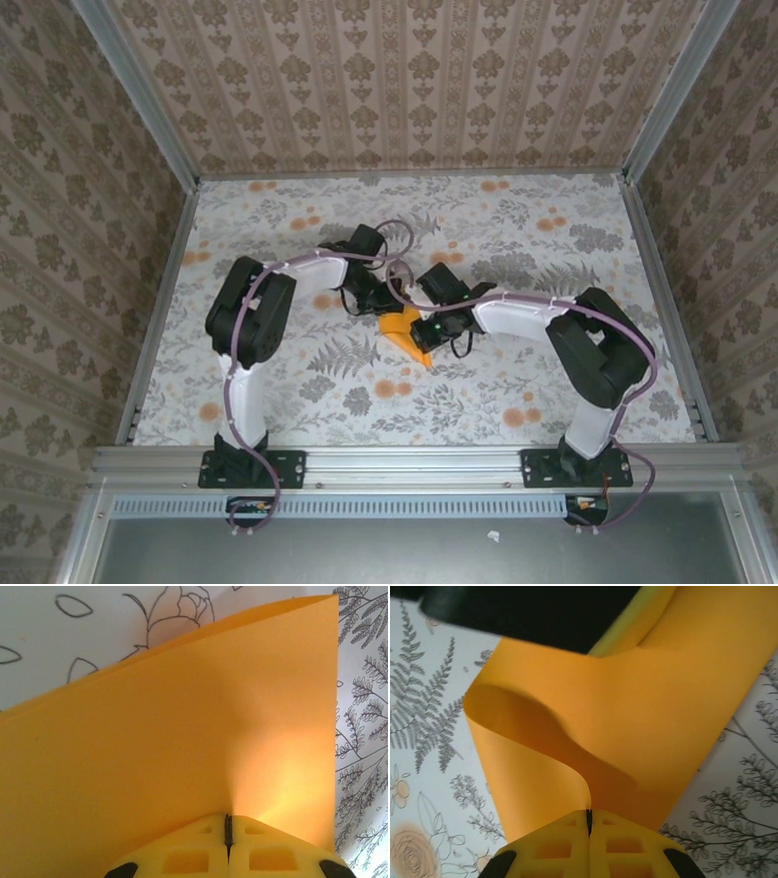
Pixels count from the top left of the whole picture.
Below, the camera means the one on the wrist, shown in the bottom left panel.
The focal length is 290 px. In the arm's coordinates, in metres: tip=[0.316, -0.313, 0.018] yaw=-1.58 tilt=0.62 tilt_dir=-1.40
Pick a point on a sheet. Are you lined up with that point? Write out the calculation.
Sheet: at (206, 716)
Where the gripper would land if it went straight down: (224, 826)
Gap right in the picture ≈ -0.008 m
Gap up in the picture ≈ 0.041 m
Picture right, in the arm's axes = (cos(yaw), sin(yaw)) = (cos(-1.58), sin(-1.58)) = (-0.009, -1.000)
Picture up, in the arm's axes = (-sin(yaw), cos(yaw)) = (1.000, -0.009)
Move = gap right * picture right + gap up * picture up = -0.008 * (-0.009, -1.000) + 0.041 * (1.000, -0.009) = (0.041, 0.008) m
New position = tip + move = (0.316, -0.313) + (0.041, 0.008) = (0.357, -0.305) m
Length of the move = sqrt(0.041^2 + 0.008^2) = 0.042 m
Lined up (within 0.02 m)? 0.042 >= 0.02, so no
